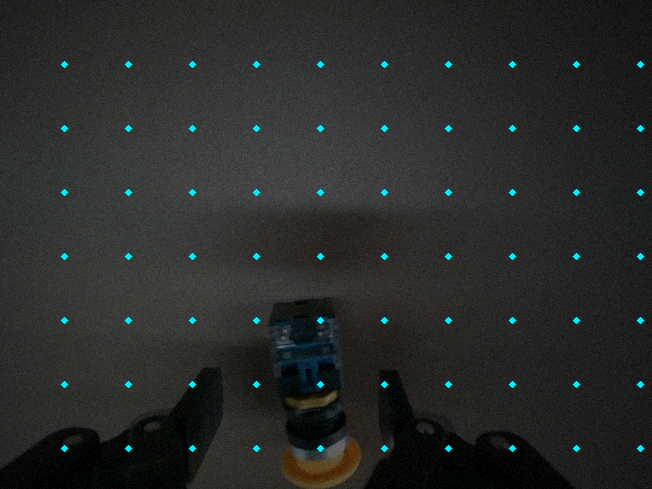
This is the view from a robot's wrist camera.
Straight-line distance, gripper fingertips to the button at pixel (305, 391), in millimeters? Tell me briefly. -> 12 mm away.
